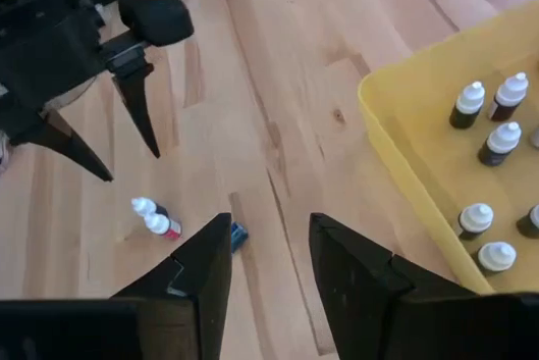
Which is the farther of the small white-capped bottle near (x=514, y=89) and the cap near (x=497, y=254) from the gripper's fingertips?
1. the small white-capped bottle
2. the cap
1
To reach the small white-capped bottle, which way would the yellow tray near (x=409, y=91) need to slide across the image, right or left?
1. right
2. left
1
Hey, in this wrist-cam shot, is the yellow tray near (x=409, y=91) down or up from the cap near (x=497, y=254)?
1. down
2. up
2
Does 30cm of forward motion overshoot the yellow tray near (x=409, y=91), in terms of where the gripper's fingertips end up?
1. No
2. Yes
2
